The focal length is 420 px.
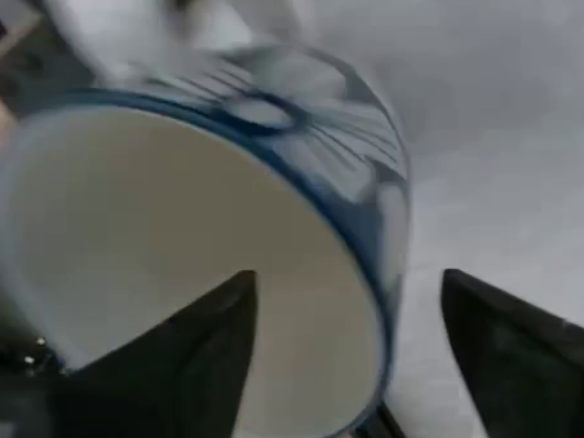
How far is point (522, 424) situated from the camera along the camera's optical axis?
0.238 ft

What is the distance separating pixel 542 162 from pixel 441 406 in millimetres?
145

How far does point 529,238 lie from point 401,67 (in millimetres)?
83

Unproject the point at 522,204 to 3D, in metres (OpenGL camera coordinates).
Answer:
(0.087, 0.005, -0.152)

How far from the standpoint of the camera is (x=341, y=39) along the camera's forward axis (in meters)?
0.144

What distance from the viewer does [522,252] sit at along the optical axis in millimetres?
162

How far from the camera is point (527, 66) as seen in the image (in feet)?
0.424

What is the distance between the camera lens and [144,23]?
0.165 meters

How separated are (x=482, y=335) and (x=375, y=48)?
101 mm

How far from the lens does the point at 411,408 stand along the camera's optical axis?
0.229m

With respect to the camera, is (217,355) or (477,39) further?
(477,39)

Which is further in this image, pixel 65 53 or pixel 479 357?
pixel 65 53

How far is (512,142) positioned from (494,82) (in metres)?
0.023

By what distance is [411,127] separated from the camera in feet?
0.497

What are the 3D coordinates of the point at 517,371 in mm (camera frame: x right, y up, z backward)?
(41, -28, -74)

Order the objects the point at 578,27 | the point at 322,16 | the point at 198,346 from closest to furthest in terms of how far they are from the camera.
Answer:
1. the point at 198,346
2. the point at 578,27
3. the point at 322,16

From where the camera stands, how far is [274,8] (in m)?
0.146

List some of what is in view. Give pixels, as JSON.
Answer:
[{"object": "mug", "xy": [287, 127]}]
